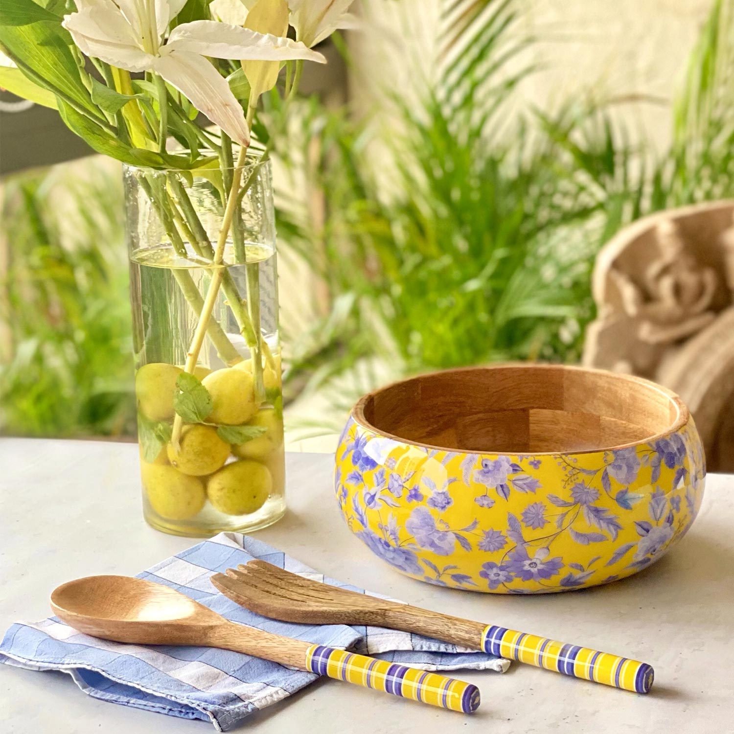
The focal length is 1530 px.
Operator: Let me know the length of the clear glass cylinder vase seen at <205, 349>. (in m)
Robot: 0.267
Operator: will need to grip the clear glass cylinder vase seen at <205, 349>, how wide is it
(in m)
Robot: 0.108
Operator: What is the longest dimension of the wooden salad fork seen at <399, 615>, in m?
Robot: 0.294
